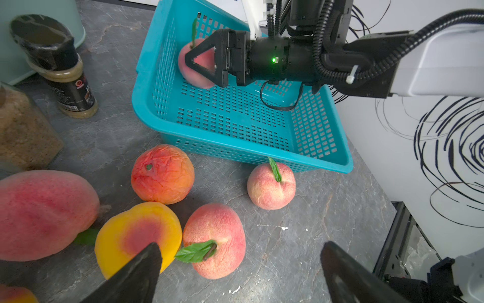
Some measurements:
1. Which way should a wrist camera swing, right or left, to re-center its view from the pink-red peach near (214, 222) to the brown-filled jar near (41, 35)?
Left
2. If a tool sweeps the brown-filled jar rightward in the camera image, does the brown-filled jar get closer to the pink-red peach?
Yes
